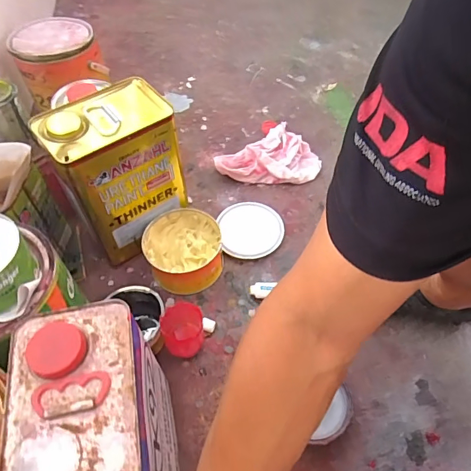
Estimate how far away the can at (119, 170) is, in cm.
65.9
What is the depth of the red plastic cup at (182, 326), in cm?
59.6
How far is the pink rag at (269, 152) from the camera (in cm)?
82.5
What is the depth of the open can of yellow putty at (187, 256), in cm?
69.0
